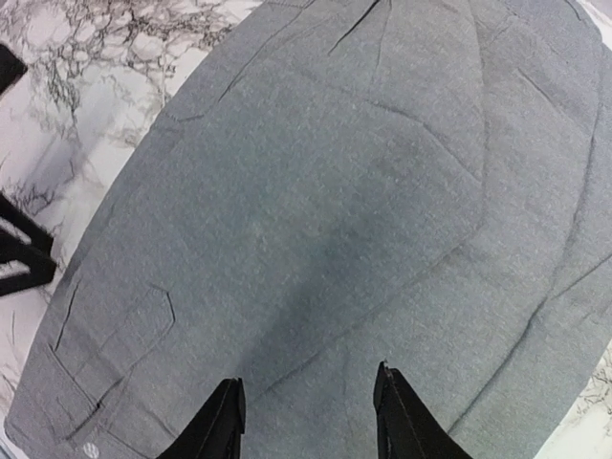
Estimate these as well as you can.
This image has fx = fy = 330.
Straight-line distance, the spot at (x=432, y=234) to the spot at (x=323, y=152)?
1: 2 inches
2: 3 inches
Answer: 2
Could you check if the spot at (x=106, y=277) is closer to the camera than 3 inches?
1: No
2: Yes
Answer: 1
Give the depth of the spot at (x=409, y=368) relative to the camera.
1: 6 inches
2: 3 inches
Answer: 1
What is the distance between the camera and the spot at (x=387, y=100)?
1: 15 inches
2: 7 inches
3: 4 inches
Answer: 2
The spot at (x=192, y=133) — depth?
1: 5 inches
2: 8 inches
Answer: 2
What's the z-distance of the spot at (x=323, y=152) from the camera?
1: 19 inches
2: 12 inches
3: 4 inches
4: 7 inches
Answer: 4
